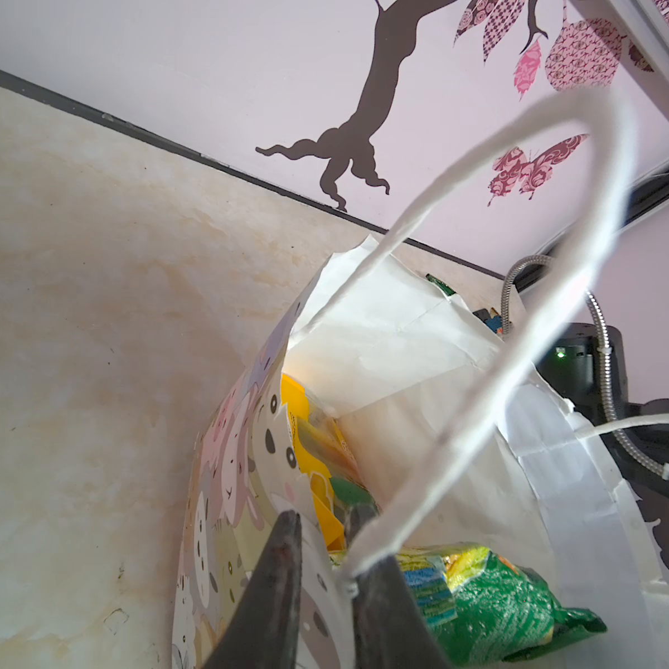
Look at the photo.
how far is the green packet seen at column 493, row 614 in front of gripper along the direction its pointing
It's 29 mm.
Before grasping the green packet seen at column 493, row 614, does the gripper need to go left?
No.
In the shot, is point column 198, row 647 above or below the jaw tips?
In the shot, point column 198, row 647 is below the jaw tips.
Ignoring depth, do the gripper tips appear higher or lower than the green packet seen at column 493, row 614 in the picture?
In the picture, the gripper tips appear higher than the green packet seen at column 493, row 614.
